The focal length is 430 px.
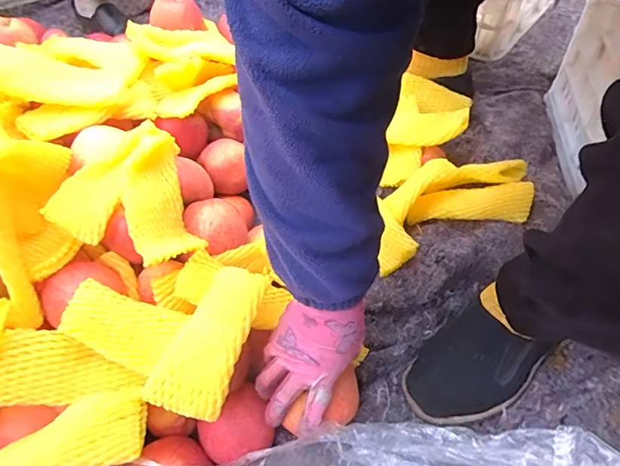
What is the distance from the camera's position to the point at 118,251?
0.471 meters

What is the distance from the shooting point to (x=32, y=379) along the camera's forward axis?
0.368m

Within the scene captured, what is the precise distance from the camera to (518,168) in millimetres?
551

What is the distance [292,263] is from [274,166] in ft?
0.276

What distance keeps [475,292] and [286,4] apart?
0.433 meters

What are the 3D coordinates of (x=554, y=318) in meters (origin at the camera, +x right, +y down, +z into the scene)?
(0.183, 0.064, 0.321)

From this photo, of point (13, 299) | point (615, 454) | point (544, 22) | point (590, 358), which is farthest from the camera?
point (544, 22)

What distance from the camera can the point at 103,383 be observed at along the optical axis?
1.272 ft

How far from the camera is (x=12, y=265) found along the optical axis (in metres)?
0.399

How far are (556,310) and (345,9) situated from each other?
0.254 meters

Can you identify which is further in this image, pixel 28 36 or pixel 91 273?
pixel 28 36

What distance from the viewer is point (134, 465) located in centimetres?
35.2

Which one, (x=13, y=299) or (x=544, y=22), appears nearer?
(x=13, y=299)

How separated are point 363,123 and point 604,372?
1.345 feet

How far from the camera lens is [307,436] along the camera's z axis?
0.404 m

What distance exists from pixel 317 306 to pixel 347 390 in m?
0.119

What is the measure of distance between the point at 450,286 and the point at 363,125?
32.1 cm

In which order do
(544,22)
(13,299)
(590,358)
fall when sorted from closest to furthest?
(13,299)
(590,358)
(544,22)

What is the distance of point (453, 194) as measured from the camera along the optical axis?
55.6 centimetres

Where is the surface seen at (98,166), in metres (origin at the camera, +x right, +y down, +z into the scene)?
(-0.214, -0.068, 0.436)

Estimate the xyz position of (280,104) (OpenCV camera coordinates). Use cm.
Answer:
(-1.7, -7.5, 24.9)

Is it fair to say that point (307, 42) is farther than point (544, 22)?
No

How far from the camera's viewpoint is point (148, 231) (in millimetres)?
431
